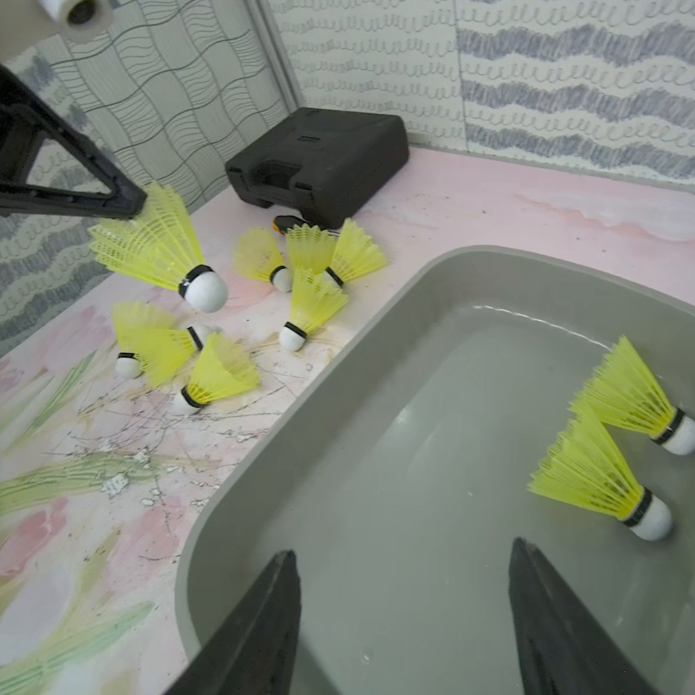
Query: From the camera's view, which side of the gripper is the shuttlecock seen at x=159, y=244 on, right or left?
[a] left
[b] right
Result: [a] left
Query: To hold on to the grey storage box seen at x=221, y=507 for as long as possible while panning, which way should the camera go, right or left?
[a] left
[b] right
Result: [a] left
